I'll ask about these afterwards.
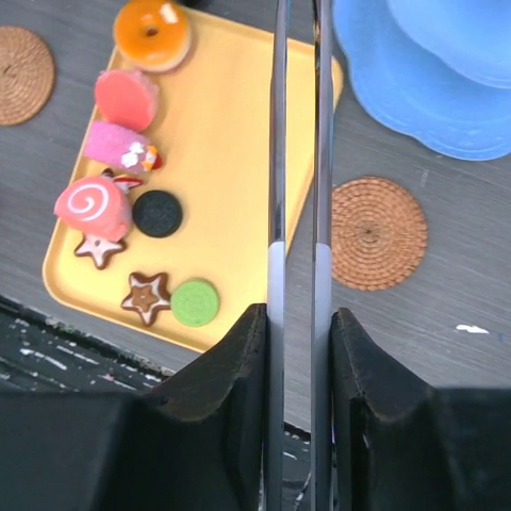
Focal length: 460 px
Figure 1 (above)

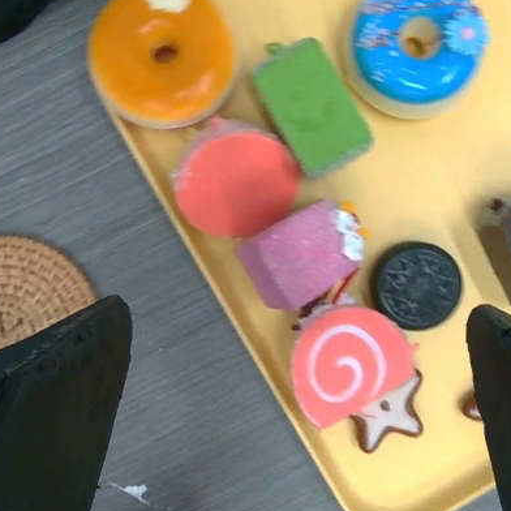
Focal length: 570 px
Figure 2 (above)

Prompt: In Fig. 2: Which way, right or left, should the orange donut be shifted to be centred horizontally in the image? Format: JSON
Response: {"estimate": "right"}

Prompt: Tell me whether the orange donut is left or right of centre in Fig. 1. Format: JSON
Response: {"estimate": "left"}

